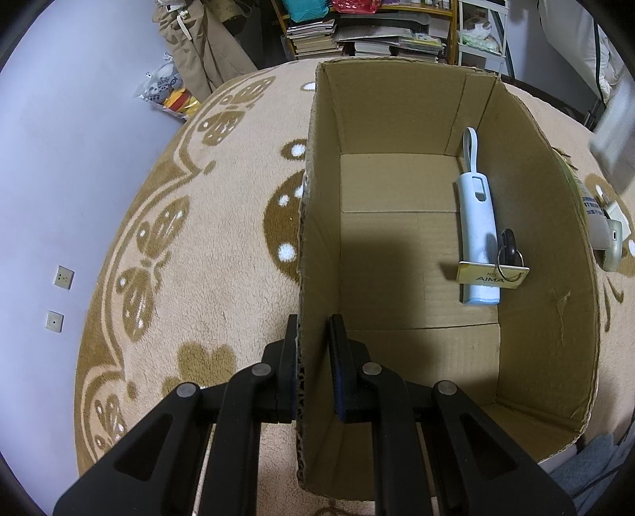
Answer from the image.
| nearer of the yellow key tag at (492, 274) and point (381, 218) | yellow key tag at (492, 274) |
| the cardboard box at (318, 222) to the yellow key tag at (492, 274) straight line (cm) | 12.0 |
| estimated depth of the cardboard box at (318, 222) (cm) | 11.4 |
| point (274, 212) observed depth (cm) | 22.9 |
